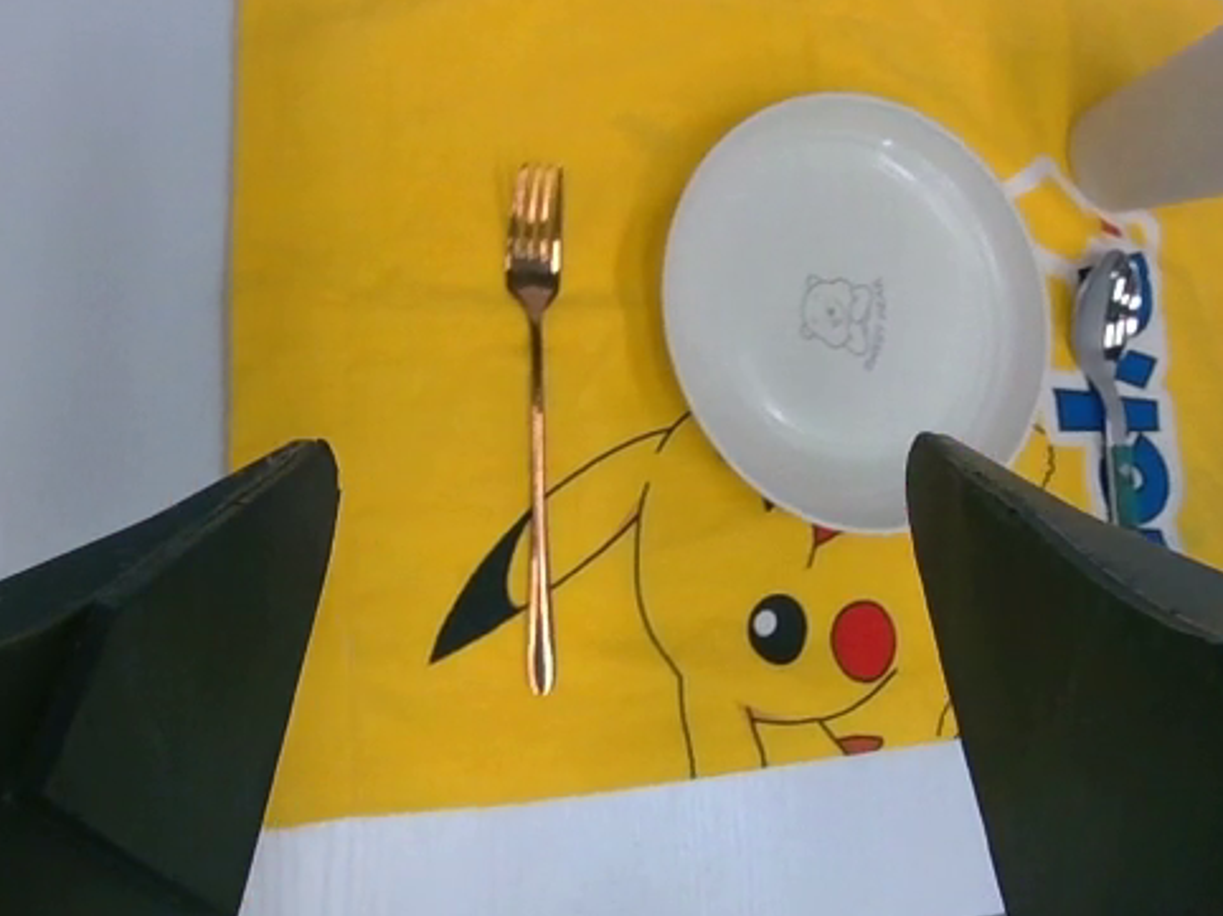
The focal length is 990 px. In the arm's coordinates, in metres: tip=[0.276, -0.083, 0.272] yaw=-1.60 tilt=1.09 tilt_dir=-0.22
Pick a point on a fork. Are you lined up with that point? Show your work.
Fork: at (539, 183)
Where the gripper would land if lowered vertically: (401, 497)
Error right in the picture ≈ 0.053 m
Error up in the picture ≈ 0.132 m
Picture right, in the arm's axes = (cos(yaw), sin(yaw)) = (cos(-1.60), sin(-1.60)) = (-0.029, -1.000)
Picture up, in the arm's axes = (-sin(yaw), cos(yaw)) = (1.000, -0.029)
Move = error right × picture right + error up × picture up = 0.053 × (-0.029, -1.000) + 0.132 × (1.000, -0.029) = (0.130, -0.057) m
Goal = tip + move = (0.276, -0.083) + (0.130, -0.057) = (0.406, -0.140) m
Distance to move = √(0.130² + (-0.057)²) = 0.142 m
Lined up (within 0.02 m)? 0.142 ≥ 0.02, so no
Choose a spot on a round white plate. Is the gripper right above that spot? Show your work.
Round white plate: at (856, 290)
Where the gripper would land if lowered vertically: (401, 497)
Error right in the picture ≈ 0.206 m
Error up in the picture ≈ 0.096 m
Picture right, in the arm's axes = (cos(yaw), sin(yaw)) = (cos(-1.60), sin(-1.60)) = (-0.029, -1.000)
Picture up, in the arm's axes = (-sin(yaw), cos(yaw)) = (1.000, -0.029)
Move = error right × picture right + error up × picture up = 0.206 × (-0.029, -1.000) + 0.096 × (1.000, -0.029) = (0.090, -0.209) m
Goal = tip + move = (0.276, -0.083) + (0.090, -0.209) = (0.366, -0.292) m
Distance to move = √(0.090² + (-0.209)²) = 0.228 m
Lined up (within 0.02 m)? 0.228 ≥ 0.02, so no
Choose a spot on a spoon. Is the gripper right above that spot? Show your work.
Spoon: at (1110, 293)
Where the gripper would land if lowered vertically: (401, 497)
Error right in the picture ≈ 0.341 m
Error up in the picture ≈ 0.101 m
Picture right, in the arm's axes = (cos(yaw), sin(yaw)) = (cos(-1.60), sin(-1.60)) = (-0.029, -1.000)
Picture up, in the arm's axes = (-sin(yaw), cos(yaw)) = (1.000, -0.029)
Move = error right × picture right + error up × picture up = 0.341 × (-0.029, -1.000) + 0.101 × (1.000, -0.029) = (0.091, -0.344) m
Goal = tip + move = (0.276, -0.083) + (0.091, -0.344) = (0.367, -0.427) m
Distance to move = √(0.091² + (-0.344)²) = 0.356 m
Lined up (within 0.02 m)? 0.356 ≥ 0.02, so no
